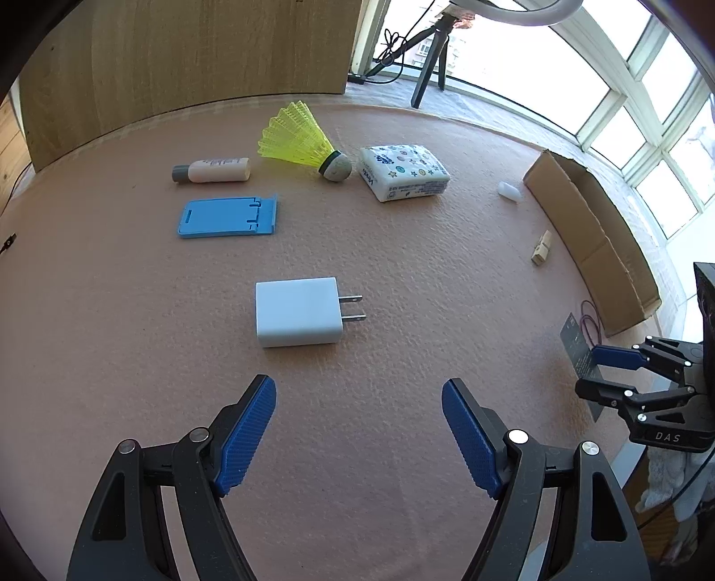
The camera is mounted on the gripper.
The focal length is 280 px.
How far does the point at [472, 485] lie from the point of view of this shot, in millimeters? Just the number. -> 142
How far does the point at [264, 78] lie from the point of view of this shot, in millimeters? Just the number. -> 264
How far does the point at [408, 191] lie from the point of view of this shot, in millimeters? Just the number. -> 220
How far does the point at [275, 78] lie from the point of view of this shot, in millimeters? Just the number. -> 269
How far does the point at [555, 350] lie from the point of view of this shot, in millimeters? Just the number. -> 203
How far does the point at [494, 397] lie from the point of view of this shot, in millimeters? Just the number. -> 172
